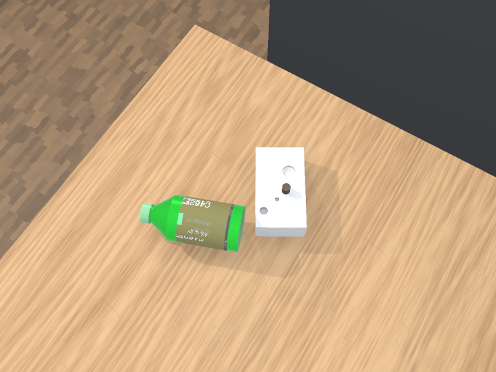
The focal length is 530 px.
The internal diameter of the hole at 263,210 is 1.2 cm.
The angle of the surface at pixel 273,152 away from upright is 90 deg.
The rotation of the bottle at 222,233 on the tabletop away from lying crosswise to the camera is 10 deg.
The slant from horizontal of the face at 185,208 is 10 deg.
